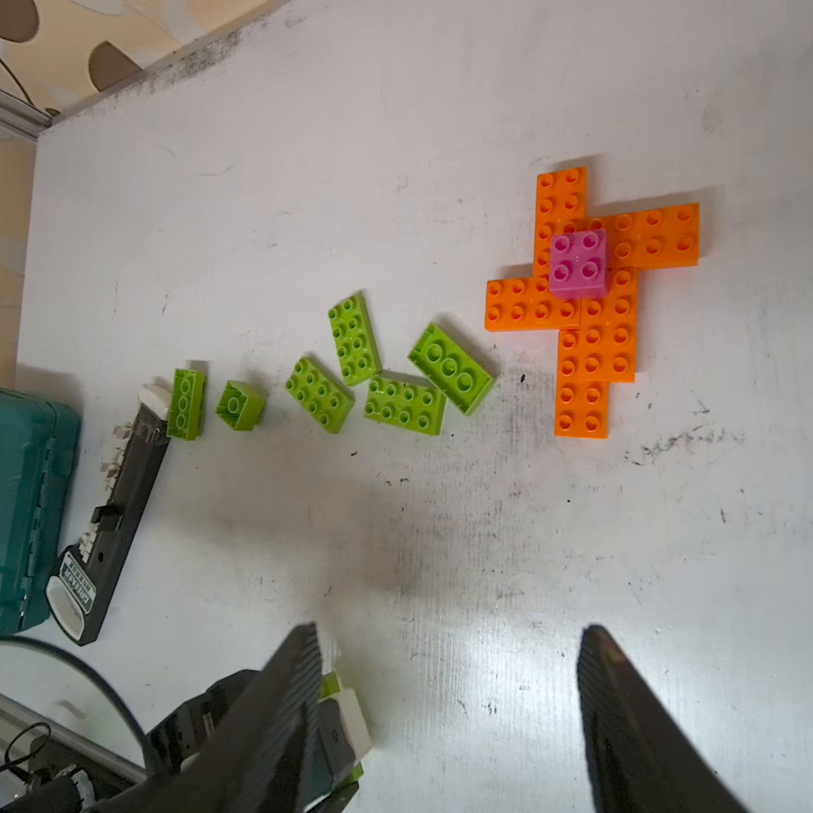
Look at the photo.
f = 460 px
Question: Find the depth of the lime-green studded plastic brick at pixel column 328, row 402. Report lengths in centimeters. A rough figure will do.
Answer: 37

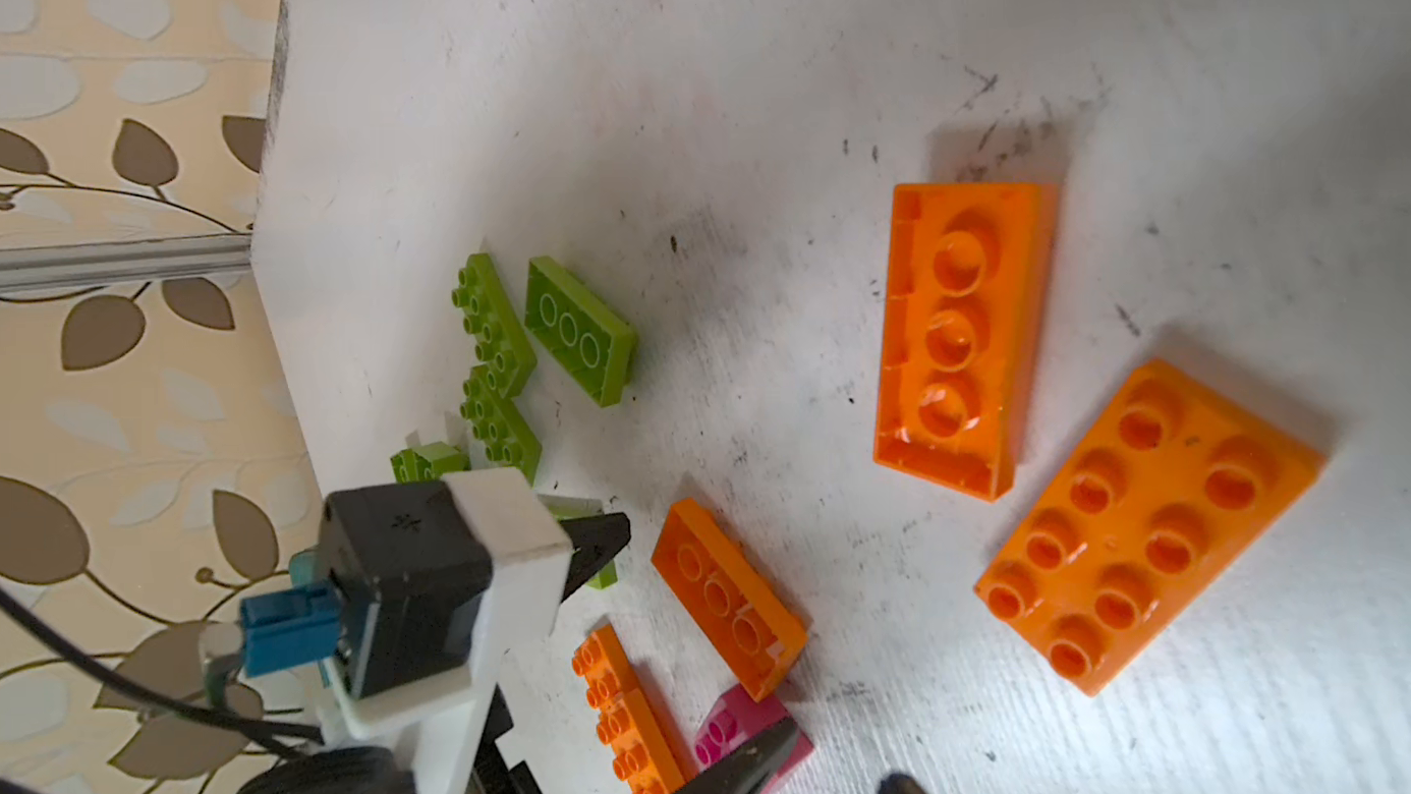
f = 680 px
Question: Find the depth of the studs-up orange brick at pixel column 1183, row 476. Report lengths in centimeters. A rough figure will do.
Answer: 13

